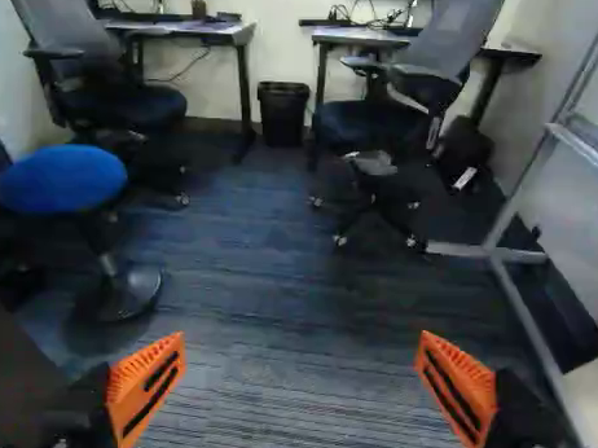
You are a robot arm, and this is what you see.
Estimate depth: the blue stool.
[A] 1.56 metres
[B] 0.42 metres
[C] 0.22 metres
[D] 0.81 metres
Answer:
[D] 0.81 metres
Before I pick it up, is the bin wider than 0.13 metres?
[A] Yes
[B] No
Answer:
[A] Yes
Report the point-to-point distance between the blue stool and the bin.
[A] 1.19 metres
[B] 1.77 metres
Answer:
[B] 1.77 metres
